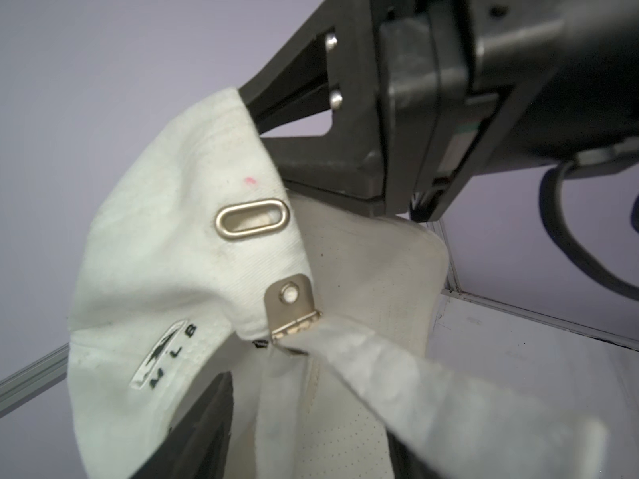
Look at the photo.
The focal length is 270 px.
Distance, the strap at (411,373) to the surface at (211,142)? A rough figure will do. approx. 97mm
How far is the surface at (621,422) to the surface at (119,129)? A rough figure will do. approx. 854mm
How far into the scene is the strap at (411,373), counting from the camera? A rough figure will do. approx. 64mm
